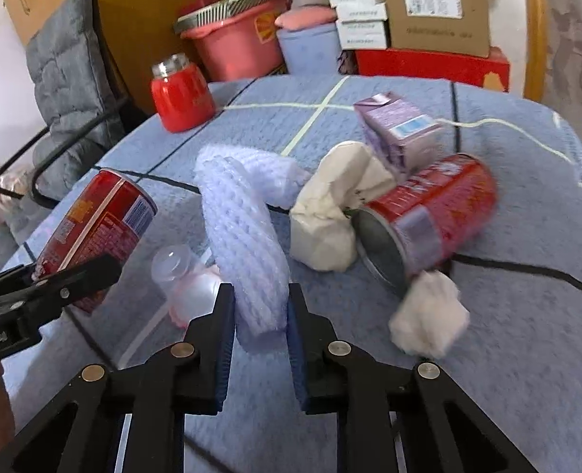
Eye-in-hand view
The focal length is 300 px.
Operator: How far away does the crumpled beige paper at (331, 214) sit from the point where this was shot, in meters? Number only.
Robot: 0.162
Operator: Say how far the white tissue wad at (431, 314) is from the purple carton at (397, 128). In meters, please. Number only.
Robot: 0.121
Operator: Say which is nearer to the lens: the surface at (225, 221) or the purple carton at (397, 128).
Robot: surface at (225, 221)
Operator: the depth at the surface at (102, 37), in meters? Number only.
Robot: 0.391
